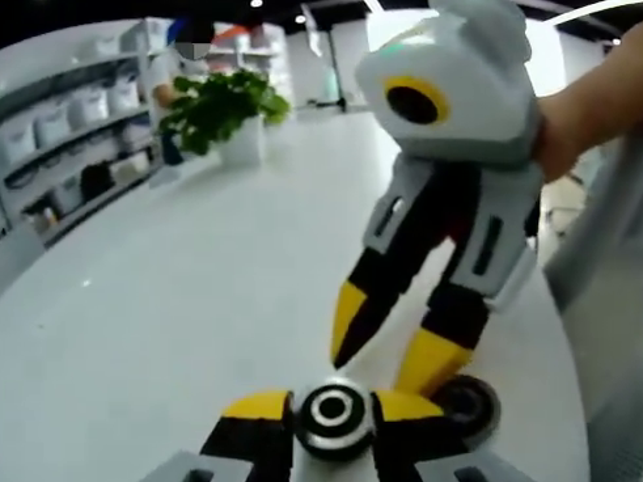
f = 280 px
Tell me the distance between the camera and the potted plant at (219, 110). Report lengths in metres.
0.616
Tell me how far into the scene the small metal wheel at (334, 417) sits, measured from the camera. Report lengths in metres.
0.110
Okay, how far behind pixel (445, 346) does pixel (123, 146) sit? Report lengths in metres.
1.990
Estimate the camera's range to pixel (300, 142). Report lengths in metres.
0.915
